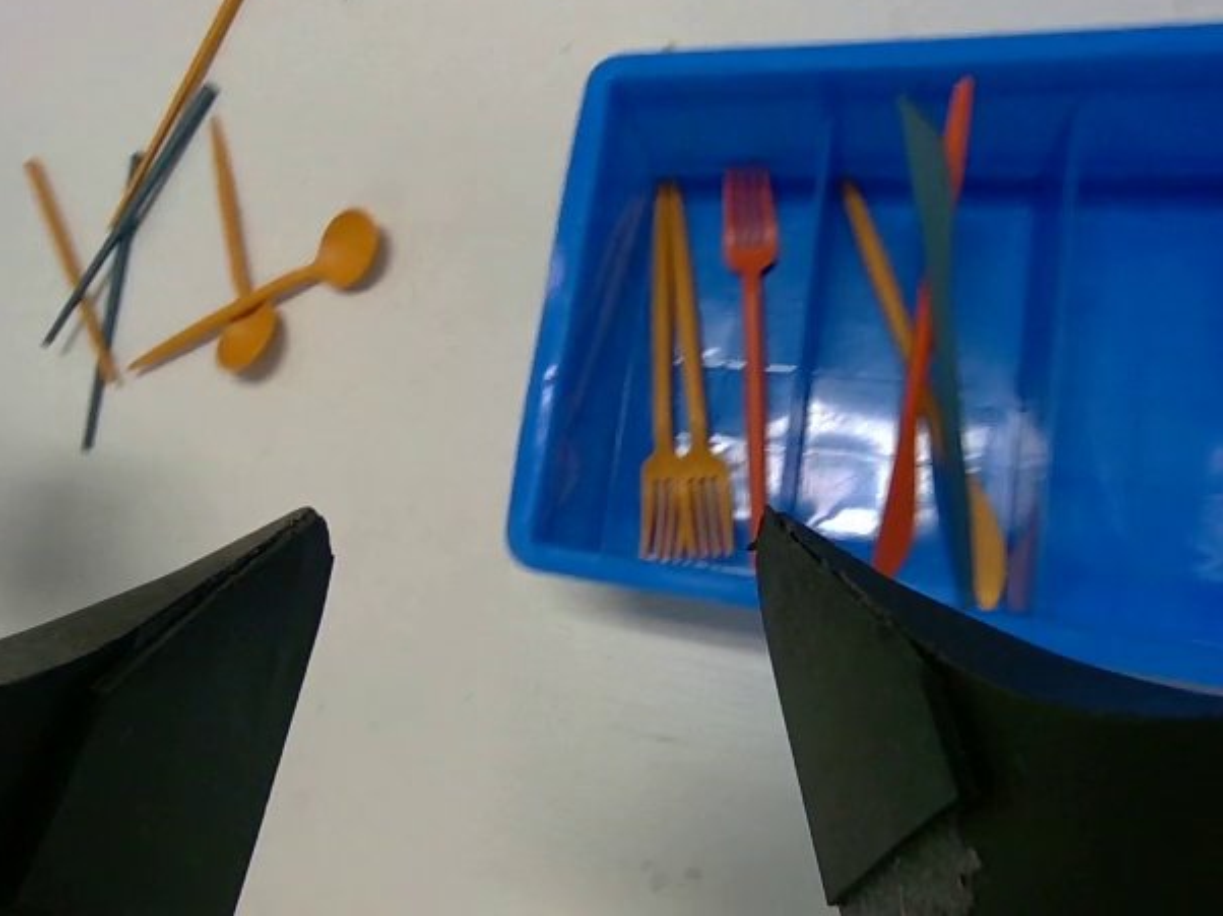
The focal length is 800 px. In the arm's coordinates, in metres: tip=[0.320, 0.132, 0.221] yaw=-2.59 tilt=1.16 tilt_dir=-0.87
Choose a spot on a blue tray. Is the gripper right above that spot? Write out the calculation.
Blue tray: pixel (1091, 210)
Going straight down, the gripper lands at: (674, 576)
Offset right in the image ~ 0.158 m
Offset up in the image ~ 0.147 m
Image right, in the arm's axes = (cos(yaw), sin(yaw)) = (cos(-2.59), sin(-2.59)) = (-0.852, -0.524)
Image up, in the arm's axes = (-sin(yaw), cos(yaw)) = (0.524, -0.852)
Move = offset right * image right + offset up * image up = 0.158 * (-0.852, -0.524) + 0.147 * (0.524, -0.852) = (-0.058, -0.208) m
New position = tip + move = (0.320, 0.132) + (-0.058, -0.208) = (0.262, -0.076) m
Length of the move = sqrt((-0.058)**2 + (-0.208)**2) = 0.216 m
Lined up (within 0.02 m)? 0.216 >= 0.02, so no
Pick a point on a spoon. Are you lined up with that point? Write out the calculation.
Spoon: pixel (352, 240)
Going straight down, the gripper lands at: (674, 576)
Offset right in the image ~ -0.182 m
Offset up in the image ~ 0.183 m
Image right, in the arm's axes = (cos(yaw), sin(yaw)) = (cos(-2.59), sin(-2.59)) = (-0.852, -0.524)
Image up, in the arm's axes = (-sin(yaw), cos(yaw)) = (0.524, -0.852)
Move = offset right * image right + offset up * image up = -0.182 * (-0.852, -0.524) + 0.183 * (0.524, -0.852) = (0.251, -0.061) m
New position = tip + move = (0.320, 0.132) + (0.251, -0.061) = (0.571, 0.071) m
Length of the move = sqrt(0.251**2 + (-0.061)**2) = 0.258 m
Lined up (within 0.02 m)? 0.258 >= 0.02, so no
